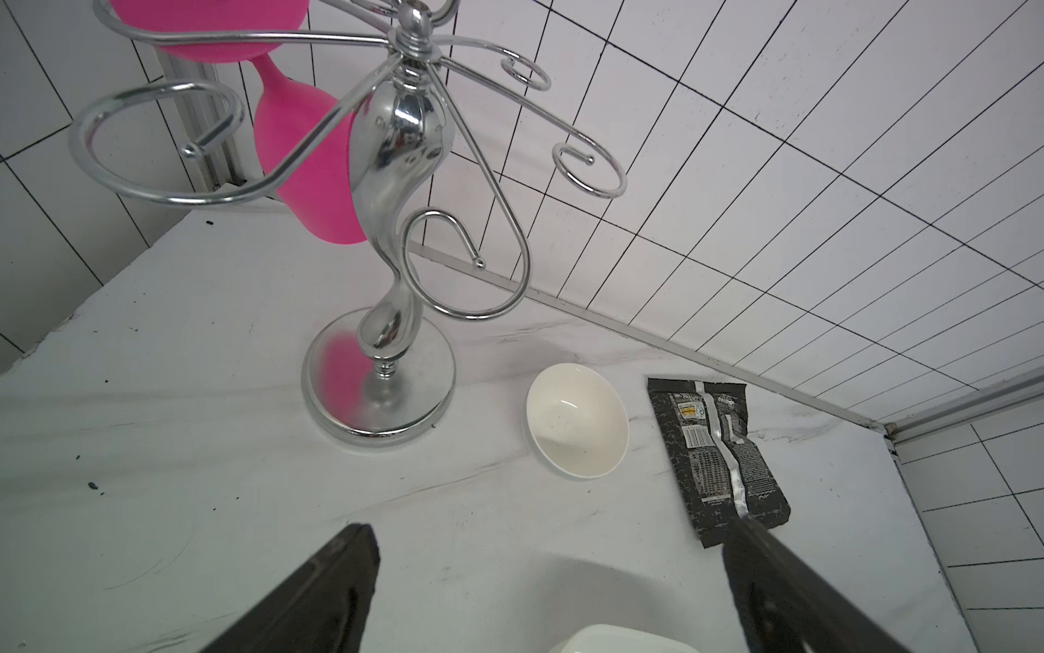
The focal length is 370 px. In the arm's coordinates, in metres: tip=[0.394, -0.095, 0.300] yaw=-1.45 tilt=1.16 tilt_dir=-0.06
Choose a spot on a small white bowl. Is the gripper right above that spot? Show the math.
Small white bowl: at (577, 426)
Going straight down, the gripper lands at: (408, 601)
Error right in the image: about 0.159 m
Error up in the image: about 0.162 m
Image right, in the arm's axes = (cos(yaw), sin(yaw)) = (cos(-1.45), sin(-1.45)) = (0.121, -0.993)
Image up, in the arm's axes = (-sin(yaw), cos(yaw)) = (0.993, 0.121)
Move = error right * image right + error up * image up = 0.159 * (0.121, -0.993) + 0.162 * (0.993, 0.121) = (0.180, -0.138) m
New position = tip + move = (0.394, -0.095) + (0.180, -0.138) = (0.574, -0.233) m
Length of the move = sqrt(0.180^2 + (-0.138)^2) = 0.227 m
Lined up (within 0.02 m)? 0.227 >= 0.02, so no
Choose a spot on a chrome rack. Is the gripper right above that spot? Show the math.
Chrome rack: at (389, 226)
Going straight down, the gripper lands at: (408, 601)
Error right in the image: about -0.072 m
Error up in the image: about 0.170 m
Image right, in the arm's axes = (cos(yaw), sin(yaw)) = (cos(-1.45), sin(-1.45)) = (0.121, -0.993)
Image up, in the arm's axes = (-sin(yaw), cos(yaw)) = (0.993, 0.121)
Move = error right * image right + error up * image up = -0.072 * (0.121, -0.993) + 0.170 * (0.993, 0.121) = (0.160, 0.092) m
New position = tip + move = (0.394, -0.095) + (0.160, 0.092) = (0.554, -0.003) m
Length of the move = sqrt(0.160^2 + 0.092^2) = 0.185 m
Lined up (within 0.02 m)? 0.185 >= 0.02, so no
